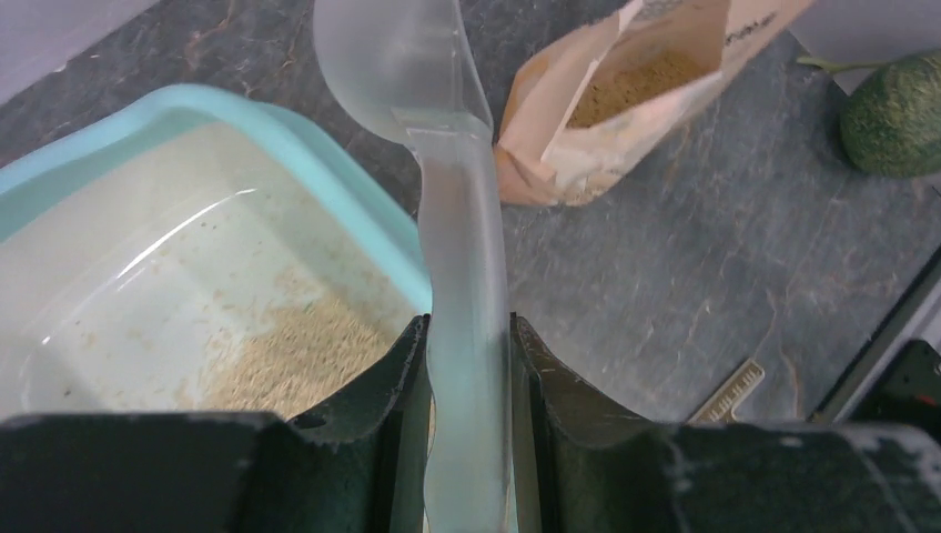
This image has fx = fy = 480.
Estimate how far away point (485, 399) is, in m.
0.12
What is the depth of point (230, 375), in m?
0.39
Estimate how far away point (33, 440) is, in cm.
3.3
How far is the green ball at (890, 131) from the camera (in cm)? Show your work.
Actual size ≈ 10.6 cm
Edge pixels: (890, 63), (890, 176)
Size in the image = 176 − 63 = 113 px
Depth = focal length × actual size / size in the image = 480 × 10.6 / 113 = 45.0 cm
